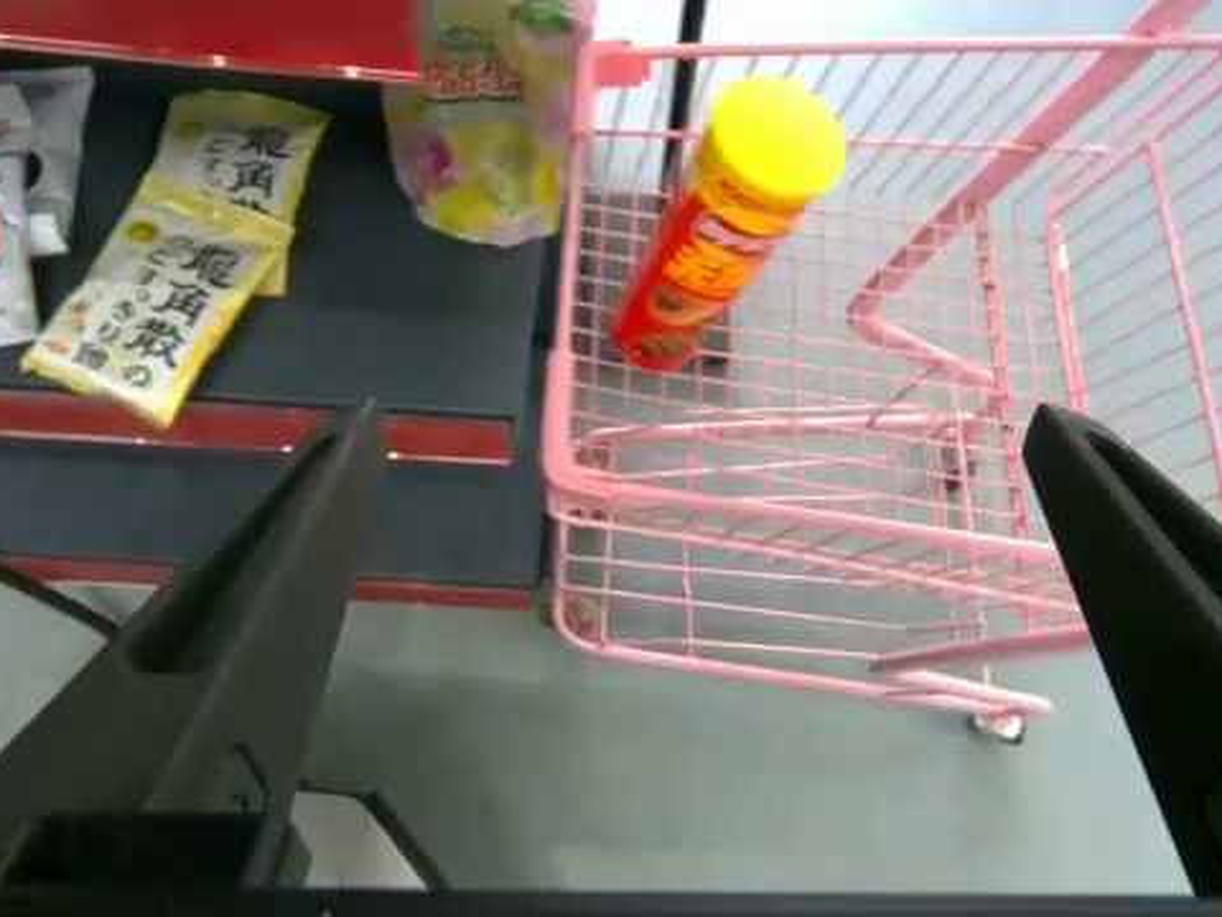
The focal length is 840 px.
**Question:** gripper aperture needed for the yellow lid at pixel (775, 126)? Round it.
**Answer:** approx. 7 cm

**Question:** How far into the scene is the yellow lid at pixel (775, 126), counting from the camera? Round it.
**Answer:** approx. 40 cm

